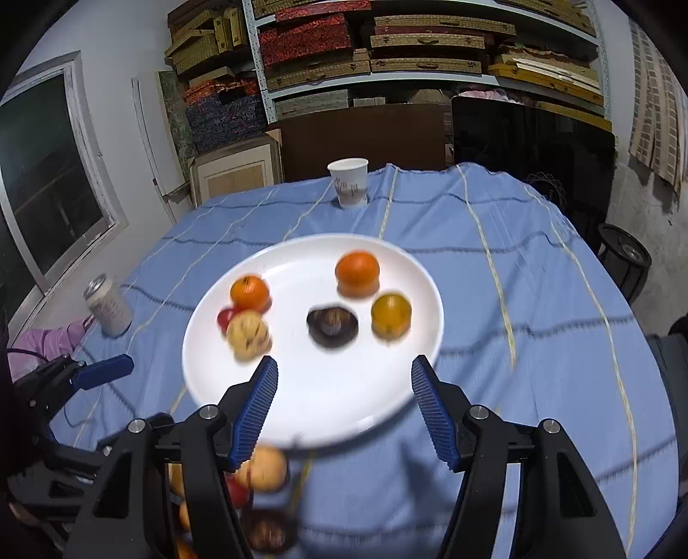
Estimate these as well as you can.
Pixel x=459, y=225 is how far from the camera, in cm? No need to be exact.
38cm
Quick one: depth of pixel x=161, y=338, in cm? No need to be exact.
29cm
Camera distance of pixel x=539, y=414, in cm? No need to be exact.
16cm
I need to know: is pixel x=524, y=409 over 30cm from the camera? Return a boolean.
False
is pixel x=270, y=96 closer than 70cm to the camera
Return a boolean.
False
